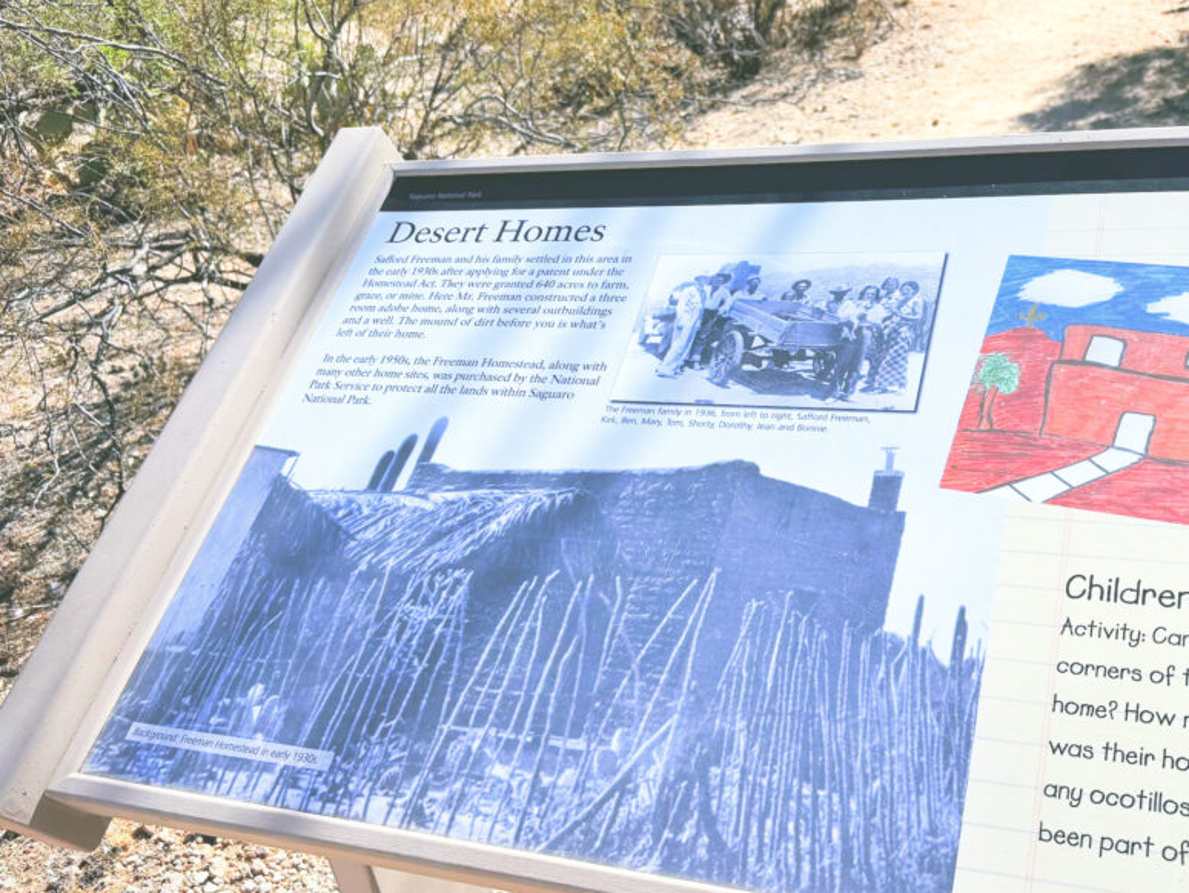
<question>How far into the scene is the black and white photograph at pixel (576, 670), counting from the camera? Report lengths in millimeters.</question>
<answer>Approx. 1037 millimeters</answer>
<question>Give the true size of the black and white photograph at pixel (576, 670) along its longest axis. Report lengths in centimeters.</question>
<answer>Approx. 50.0 centimeters</answer>
